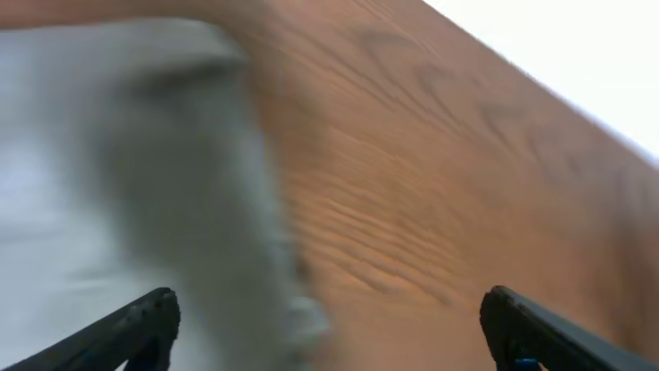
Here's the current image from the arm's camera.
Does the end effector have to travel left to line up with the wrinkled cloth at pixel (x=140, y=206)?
yes

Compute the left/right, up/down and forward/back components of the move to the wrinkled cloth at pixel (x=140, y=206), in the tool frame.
left: 4.2 inches, down: 0.8 inches and forward: 3.6 inches

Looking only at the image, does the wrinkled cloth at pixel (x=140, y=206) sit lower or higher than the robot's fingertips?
higher

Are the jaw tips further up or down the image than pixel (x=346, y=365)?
up

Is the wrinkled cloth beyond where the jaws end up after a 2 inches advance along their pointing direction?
yes

